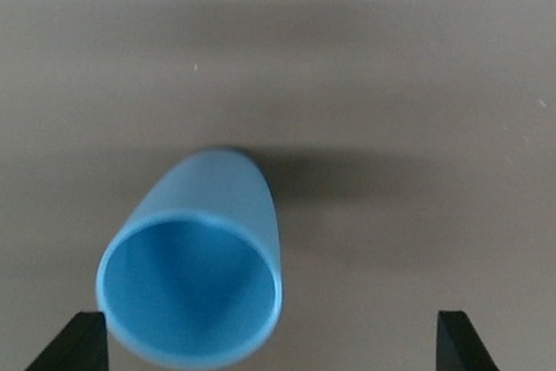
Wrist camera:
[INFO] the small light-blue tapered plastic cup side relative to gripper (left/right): left
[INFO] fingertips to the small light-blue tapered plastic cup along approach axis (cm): 13.8
